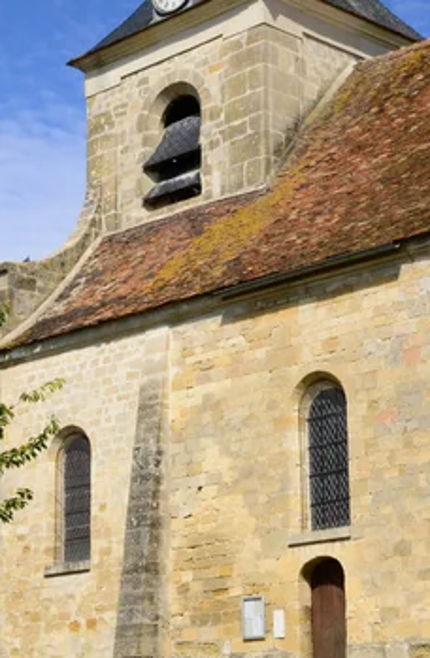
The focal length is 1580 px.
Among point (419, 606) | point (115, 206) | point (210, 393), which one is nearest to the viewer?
point (419, 606)

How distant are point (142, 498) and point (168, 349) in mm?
2230

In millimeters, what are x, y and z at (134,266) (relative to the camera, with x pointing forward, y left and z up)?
(25052, 1267, 984)

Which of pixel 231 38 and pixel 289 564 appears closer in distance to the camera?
pixel 289 564

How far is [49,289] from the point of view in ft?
86.4

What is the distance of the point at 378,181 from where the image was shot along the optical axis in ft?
71.7

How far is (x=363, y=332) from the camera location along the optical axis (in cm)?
2032

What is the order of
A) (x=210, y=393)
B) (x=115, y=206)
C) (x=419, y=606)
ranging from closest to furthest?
(x=419, y=606), (x=210, y=393), (x=115, y=206)

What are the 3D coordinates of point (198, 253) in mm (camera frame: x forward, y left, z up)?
(23750, 241, 1129)

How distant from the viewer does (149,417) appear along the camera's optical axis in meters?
22.7

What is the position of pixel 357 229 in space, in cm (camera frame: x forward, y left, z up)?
(2080, -186, 131)

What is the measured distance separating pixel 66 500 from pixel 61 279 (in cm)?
398

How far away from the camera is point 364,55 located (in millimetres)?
27252

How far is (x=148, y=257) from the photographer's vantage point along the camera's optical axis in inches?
987

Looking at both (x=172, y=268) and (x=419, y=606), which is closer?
(x=419, y=606)

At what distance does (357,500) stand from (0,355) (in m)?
8.04

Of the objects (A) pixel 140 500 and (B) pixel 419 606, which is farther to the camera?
(A) pixel 140 500

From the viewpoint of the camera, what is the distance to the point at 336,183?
2277 centimetres

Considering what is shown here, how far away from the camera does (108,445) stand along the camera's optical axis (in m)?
23.6

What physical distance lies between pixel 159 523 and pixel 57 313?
16.0 ft

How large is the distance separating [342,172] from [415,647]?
7.42m

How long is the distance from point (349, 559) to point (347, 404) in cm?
198

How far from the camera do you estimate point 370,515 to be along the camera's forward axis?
1971cm
